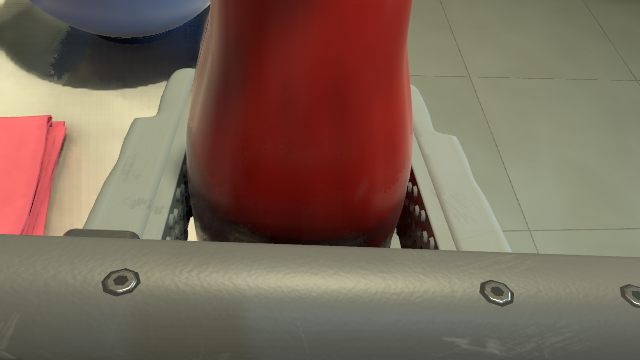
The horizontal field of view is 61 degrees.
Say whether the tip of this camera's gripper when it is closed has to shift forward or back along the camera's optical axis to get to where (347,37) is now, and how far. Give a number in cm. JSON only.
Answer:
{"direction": "back", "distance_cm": 8.1}

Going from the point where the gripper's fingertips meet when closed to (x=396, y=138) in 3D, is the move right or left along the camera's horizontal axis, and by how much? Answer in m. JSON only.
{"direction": "right", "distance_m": 0.021}

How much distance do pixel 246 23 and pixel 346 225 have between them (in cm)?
3.9

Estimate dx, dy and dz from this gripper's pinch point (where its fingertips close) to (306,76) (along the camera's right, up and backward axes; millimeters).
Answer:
(5, -6, 79)

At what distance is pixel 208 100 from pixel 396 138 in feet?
0.111

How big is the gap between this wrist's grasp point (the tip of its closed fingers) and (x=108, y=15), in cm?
18.6

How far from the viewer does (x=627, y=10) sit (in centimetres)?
217.4

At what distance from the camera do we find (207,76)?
0.095 meters

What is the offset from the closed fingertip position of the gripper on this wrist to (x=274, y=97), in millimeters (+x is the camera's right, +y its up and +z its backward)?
(0, -9, 77)

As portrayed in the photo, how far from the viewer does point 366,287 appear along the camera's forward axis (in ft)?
0.240

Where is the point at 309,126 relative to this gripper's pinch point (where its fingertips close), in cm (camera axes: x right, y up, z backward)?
(0.6, -1.4, 7.6)

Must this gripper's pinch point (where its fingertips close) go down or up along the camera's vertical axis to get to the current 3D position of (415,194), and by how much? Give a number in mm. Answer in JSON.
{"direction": "down", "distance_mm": 25}

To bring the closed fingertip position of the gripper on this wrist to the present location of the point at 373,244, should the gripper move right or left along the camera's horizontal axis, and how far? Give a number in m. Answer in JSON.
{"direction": "right", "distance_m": 0.018}

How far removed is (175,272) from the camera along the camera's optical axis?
0.237 ft

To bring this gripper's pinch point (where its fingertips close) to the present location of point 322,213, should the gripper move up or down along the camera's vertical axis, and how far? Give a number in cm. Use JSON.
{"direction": "down", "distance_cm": 2.8}

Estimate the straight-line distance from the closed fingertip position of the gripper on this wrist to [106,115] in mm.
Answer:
192

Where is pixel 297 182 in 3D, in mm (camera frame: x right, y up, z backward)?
(-4, 0, -91)

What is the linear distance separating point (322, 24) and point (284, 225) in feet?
0.116

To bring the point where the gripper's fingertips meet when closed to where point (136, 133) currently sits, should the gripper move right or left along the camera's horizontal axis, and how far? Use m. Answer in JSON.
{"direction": "left", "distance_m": 0.034}

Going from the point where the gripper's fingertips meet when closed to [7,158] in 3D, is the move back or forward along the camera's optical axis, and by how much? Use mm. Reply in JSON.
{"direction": "forward", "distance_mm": 116}
